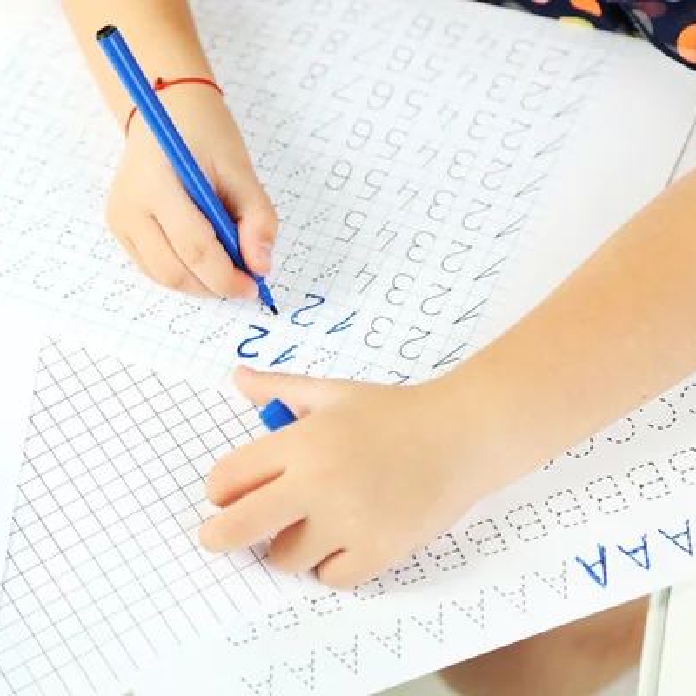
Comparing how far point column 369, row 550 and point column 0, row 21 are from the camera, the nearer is point column 369, row 550.
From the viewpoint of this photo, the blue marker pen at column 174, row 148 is 67.9 cm away.
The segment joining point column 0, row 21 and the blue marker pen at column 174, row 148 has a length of 16.7 cm.
